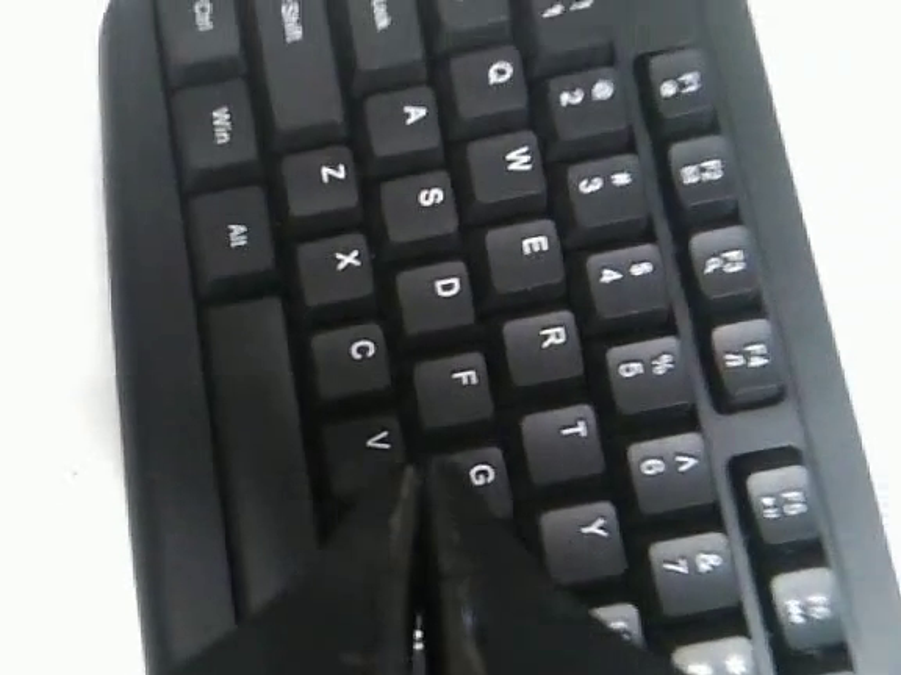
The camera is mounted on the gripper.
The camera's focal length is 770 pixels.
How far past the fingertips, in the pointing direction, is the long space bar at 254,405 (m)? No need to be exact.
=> about 0.04 m
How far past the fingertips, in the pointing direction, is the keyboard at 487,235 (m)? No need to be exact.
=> about 0.05 m
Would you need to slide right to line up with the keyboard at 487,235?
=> yes
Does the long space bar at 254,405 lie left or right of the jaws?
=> left
